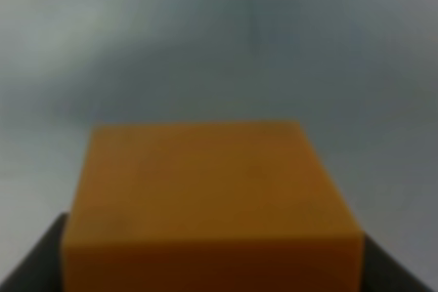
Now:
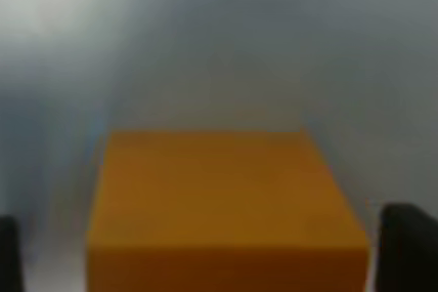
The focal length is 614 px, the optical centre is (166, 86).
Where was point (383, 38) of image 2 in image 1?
[306, 90]
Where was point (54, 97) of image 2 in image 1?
[93, 128]
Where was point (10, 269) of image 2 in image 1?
on the gripper
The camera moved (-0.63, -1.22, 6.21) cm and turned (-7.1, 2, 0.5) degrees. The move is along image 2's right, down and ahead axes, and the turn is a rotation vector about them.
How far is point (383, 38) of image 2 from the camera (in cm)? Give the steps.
In image 1: (306, 90)
Lens distortion: small
Without the rotation = (306, 90) rotated by (7.1, -2, -0.5) degrees = (284, 13)
Shift in x = 284 - 383 = -99 px
Pixels from centre = 284 - 166 = 118 px
Depth = (focal length * move right - pixels from centre * move ahead) / shift = (614 * (-0.63) - 118 * 6.21) / (-99) = (-386.82 - 732.78) / (-99) = -1119.6 / (-99) = 11.3 cm
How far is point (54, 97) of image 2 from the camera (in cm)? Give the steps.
In image 1: (93, 128)
Lens distortion: small
Without the rotation = (93, 128) rotated by (7.1, -2, -0.5) degrees = (71, 53)
Shift in y = 53 - 97 = -44 px
Pixels from centre = 53 - 86 = -33 px
Depth = (focal length * move down - pixels from centre * move ahead) / shift = (614 * (-1.22) - (-33) * 6.21) / (-44) = (-749.08 - (-204.93)) / (-44) = -544.15 / (-44) = 12.4 cm
